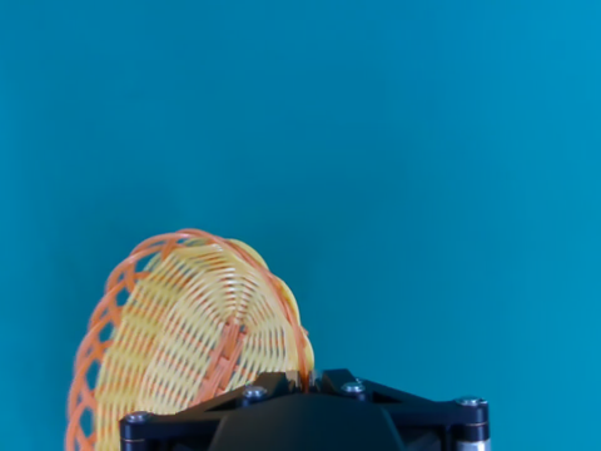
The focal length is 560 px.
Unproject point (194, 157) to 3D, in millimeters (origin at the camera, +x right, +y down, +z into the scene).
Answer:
(-69, -44, 371)

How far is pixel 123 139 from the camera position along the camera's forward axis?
0.366 m

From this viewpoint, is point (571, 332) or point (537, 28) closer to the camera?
point (537, 28)

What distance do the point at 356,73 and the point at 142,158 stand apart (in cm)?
14.9

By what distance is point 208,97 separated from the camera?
0.363m

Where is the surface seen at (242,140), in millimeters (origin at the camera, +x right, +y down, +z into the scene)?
(-38, -55, 370)

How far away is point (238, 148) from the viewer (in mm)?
371

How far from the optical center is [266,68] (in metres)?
0.361

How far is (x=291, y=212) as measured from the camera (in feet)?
1.250

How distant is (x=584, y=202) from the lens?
389mm

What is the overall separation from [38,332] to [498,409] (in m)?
0.334

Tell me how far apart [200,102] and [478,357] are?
0.867 ft

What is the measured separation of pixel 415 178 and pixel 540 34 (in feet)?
0.396

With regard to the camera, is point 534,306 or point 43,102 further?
point 534,306

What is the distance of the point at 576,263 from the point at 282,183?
215 millimetres

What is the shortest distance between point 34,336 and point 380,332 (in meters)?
0.239

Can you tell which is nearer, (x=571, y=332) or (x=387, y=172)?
(x=387, y=172)

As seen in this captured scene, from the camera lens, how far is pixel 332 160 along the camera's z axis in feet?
1.231

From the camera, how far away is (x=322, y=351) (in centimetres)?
40.2

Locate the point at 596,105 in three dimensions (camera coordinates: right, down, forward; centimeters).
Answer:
(19.7, -8.0, 37.6)

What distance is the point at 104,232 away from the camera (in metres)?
0.378
